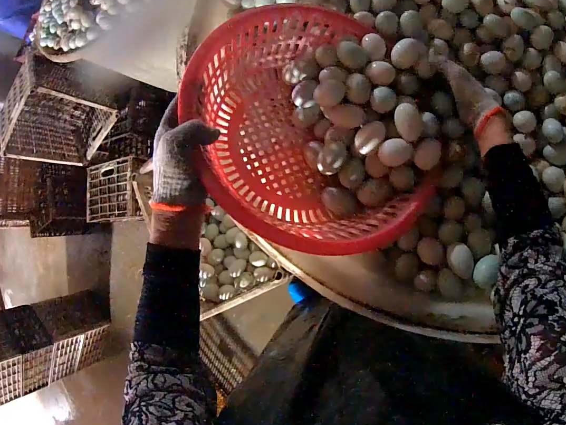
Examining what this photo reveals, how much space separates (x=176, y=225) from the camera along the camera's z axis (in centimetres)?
33.9

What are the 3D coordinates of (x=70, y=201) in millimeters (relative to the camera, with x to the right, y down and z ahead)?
(-1214, -84, 1551)

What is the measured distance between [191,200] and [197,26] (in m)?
0.404

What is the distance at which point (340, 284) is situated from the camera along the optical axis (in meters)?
0.458

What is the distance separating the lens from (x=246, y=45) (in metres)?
0.443

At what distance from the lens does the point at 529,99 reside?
1.344ft

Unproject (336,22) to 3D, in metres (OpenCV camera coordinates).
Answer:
(0.079, -0.315, 0.462)

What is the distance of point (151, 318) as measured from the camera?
0.328 meters

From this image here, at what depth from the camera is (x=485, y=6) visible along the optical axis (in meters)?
0.411

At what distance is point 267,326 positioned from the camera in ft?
4.646

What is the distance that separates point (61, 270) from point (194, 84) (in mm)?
2318

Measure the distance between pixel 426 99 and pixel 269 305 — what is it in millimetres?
1177

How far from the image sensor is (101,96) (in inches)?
42.20

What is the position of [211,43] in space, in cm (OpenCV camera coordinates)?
(-9.8, -21.9, 37.3)

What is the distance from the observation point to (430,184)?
44.9 centimetres
